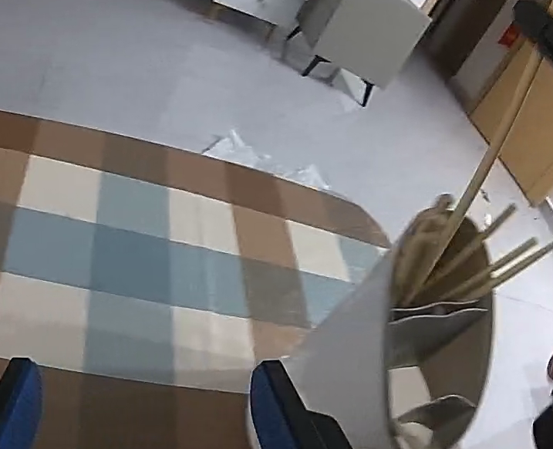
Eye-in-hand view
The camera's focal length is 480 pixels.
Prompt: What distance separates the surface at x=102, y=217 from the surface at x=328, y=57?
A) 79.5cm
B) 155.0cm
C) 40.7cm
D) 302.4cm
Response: B) 155.0cm

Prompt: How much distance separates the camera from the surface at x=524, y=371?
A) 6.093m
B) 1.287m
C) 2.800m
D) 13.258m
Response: B) 1.287m

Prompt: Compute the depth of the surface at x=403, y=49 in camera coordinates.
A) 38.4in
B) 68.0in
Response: B) 68.0in

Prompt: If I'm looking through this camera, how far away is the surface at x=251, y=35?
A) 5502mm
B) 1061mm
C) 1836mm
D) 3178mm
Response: C) 1836mm

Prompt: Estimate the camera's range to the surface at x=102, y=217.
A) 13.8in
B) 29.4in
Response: A) 13.8in

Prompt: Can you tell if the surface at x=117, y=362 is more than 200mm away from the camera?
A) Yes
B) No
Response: A) Yes

